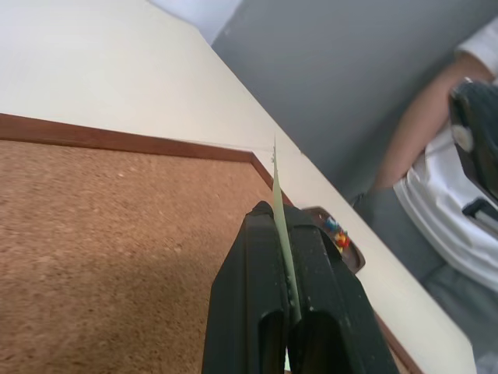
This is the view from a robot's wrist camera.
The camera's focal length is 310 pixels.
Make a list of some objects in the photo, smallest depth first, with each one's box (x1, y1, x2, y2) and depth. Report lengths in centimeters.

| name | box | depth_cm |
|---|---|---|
| brown cork board | [0, 114, 272, 373] | 14.9 |
| small brown tray | [303, 207, 366, 273] | 36.6 |

